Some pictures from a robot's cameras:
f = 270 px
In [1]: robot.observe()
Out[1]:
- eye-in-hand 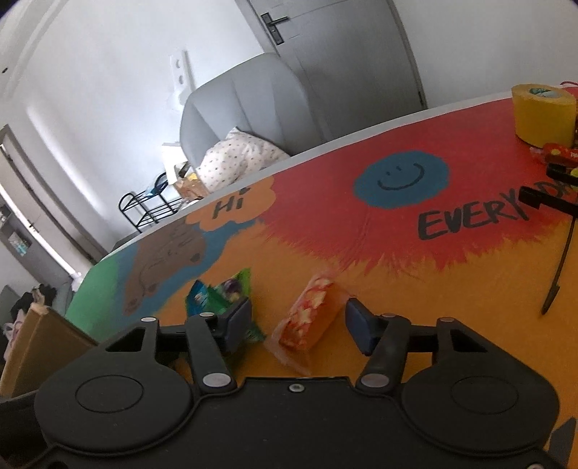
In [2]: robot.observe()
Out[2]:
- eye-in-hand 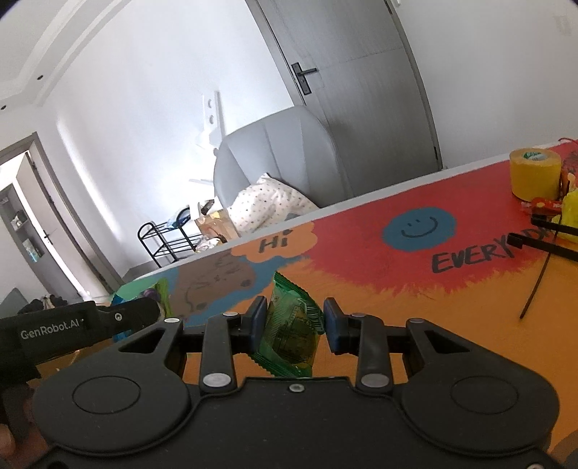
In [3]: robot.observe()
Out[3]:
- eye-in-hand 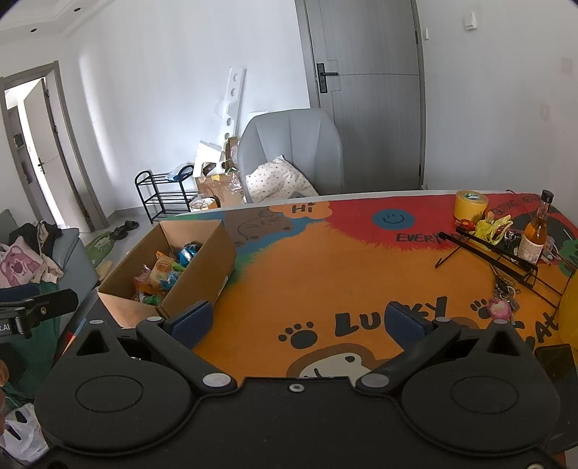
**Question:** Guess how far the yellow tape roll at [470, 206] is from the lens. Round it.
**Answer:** 0.5m

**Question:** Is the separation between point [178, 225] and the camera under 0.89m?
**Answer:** yes

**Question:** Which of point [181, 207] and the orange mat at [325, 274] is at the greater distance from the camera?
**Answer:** point [181, 207]

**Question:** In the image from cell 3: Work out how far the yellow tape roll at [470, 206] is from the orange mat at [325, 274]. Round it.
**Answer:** 0.4m

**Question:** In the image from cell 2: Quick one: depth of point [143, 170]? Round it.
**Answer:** 2.0m

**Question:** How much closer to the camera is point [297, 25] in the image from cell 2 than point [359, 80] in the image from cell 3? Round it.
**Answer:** 0.4m

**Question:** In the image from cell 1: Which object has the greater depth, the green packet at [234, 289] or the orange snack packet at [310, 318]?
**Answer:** the green packet

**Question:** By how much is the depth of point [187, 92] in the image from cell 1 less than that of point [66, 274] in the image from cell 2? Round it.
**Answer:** 1.2m

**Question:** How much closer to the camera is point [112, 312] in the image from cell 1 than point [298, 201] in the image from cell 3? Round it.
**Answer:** 0.4m

